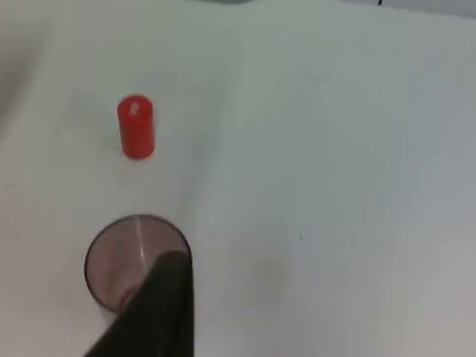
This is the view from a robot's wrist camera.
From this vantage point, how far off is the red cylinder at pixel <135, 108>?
52.3 centimeters
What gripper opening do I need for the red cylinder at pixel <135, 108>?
2.8 centimeters
